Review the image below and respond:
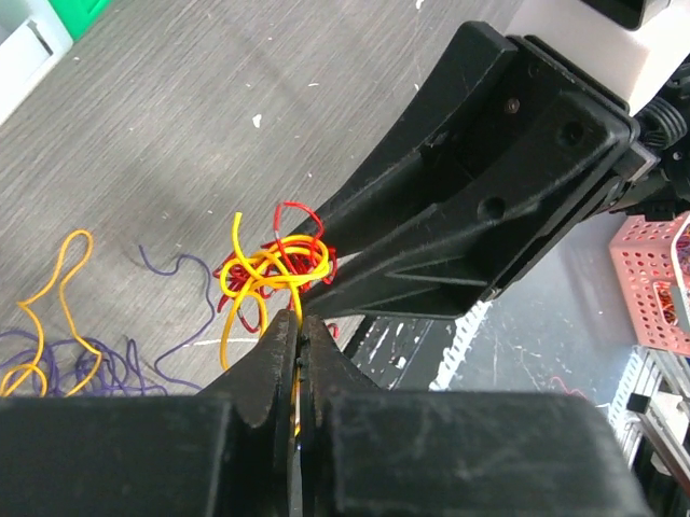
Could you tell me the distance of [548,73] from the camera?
164 mm

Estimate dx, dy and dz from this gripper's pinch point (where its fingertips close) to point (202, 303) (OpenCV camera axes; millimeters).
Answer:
(-91, 15, 191)

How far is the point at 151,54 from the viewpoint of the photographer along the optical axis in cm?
31.2

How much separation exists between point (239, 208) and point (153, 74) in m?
0.11

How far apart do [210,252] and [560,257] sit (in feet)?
1.55

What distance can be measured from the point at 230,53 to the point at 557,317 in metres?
0.52

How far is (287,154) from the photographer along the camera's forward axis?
38.0cm

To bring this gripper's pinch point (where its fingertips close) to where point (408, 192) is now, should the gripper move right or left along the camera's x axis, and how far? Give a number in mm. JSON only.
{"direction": "right", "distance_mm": 42}

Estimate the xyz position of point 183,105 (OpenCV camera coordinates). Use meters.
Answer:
(-0.116, -0.111, 0.327)

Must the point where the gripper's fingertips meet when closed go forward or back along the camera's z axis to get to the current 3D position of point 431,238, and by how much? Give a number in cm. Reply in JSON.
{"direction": "forward", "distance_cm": 1.9}

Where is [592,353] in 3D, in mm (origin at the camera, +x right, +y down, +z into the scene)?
(347, 135, 688)

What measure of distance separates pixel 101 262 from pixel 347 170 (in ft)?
0.72

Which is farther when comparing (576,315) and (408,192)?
(576,315)

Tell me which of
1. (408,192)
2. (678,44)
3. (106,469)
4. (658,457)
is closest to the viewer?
(106,469)

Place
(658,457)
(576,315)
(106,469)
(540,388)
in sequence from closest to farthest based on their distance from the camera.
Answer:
(106,469) < (540,388) < (576,315) < (658,457)

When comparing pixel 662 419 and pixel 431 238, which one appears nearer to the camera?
pixel 431 238

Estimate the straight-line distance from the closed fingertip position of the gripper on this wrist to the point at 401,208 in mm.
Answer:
80

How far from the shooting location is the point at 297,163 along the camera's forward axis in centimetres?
38.7

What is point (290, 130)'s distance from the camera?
38.2 centimetres

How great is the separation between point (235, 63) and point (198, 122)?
0.188ft

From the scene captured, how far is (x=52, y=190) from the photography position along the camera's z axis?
0.909 ft

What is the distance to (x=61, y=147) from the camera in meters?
0.28

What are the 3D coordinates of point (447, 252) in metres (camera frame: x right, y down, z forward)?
(0.038, -0.002, 0.180)

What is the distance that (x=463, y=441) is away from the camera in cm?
3.3

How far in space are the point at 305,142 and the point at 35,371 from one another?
0.26m

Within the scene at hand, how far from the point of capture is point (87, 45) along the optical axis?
0.29 m

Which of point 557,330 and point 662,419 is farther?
point 662,419
